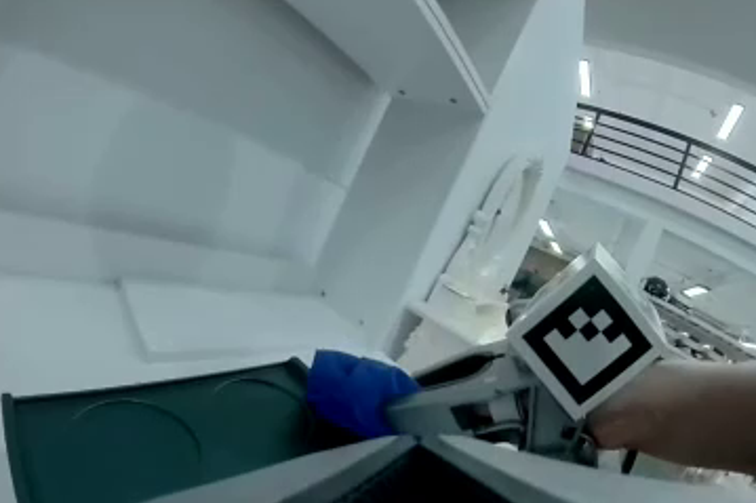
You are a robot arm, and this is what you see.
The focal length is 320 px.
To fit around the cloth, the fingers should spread seven centimetres.
